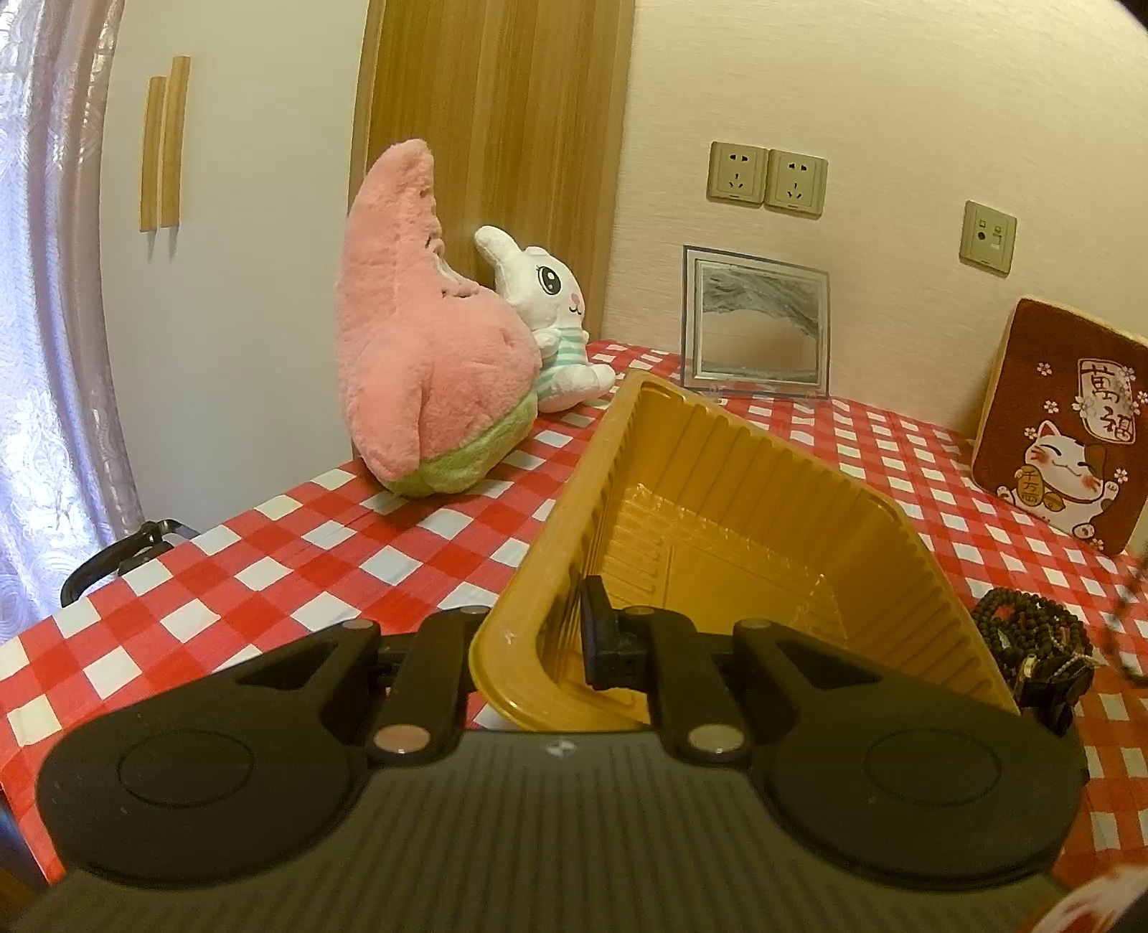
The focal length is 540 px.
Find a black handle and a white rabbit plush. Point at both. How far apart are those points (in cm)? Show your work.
Black handle: at (123, 553), depth ≈ 35.6 cm
White rabbit plush: at (552, 324), depth ≈ 48.2 cm
Difference across the image ≈ 44.0 cm
Depth difference = 48.2 − 35.6 = 12.6 cm
Straight-line distance = √(difference across the image² + depth difference²) = √(44.0² + 12.6²) = 45.8 cm
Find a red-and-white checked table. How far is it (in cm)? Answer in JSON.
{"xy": [286, 545], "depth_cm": 29.3}
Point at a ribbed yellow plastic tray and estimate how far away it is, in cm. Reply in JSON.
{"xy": [724, 532], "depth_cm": 32.9}
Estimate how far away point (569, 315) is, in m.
0.496
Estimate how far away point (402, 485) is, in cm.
33.8
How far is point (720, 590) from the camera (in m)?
0.270
